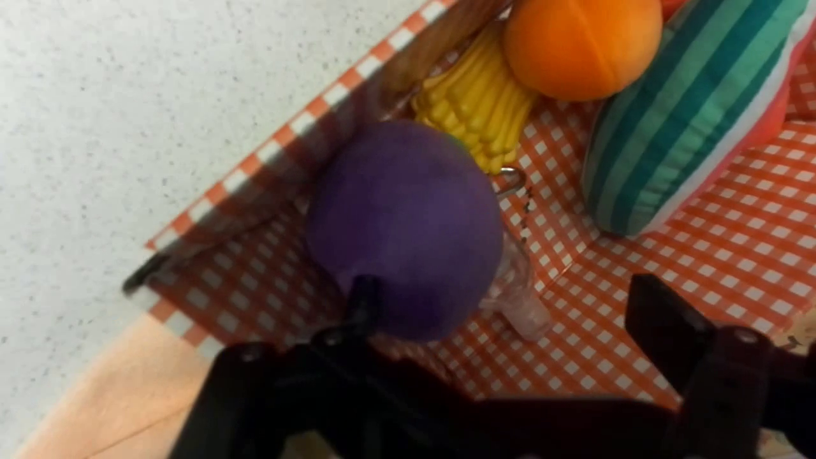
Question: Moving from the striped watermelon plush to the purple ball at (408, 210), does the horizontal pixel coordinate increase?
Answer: no

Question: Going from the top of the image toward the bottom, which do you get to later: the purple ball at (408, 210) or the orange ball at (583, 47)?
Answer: the purple ball

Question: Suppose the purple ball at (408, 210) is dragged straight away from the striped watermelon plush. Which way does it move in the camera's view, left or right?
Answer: left

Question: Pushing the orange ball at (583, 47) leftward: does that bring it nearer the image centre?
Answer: yes

